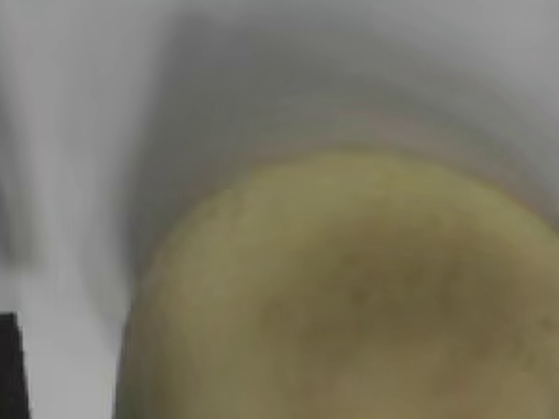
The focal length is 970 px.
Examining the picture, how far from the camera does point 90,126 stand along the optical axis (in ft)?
0.43

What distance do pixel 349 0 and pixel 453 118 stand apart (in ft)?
0.06

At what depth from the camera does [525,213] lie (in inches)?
4.71

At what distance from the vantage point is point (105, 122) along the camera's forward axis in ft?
0.43

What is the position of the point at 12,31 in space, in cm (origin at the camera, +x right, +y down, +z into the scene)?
(-3.4, -2.3, 12.8)

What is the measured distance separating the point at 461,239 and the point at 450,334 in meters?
0.01

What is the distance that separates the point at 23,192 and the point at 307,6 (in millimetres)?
49

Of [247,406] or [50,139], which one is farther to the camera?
[50,139]

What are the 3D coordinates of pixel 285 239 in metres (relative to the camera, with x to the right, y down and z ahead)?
(0.001, 0.003, 0.113)

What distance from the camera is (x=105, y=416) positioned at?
0.15m

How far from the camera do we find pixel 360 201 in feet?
0.38

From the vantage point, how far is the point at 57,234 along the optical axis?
0.461 feet

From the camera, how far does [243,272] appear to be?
112 mm

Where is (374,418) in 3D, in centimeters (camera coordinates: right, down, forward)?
(1.0, 2.1, 10.1)

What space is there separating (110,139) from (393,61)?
0.04m

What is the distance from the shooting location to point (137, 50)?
12.5cm

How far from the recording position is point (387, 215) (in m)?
0.11
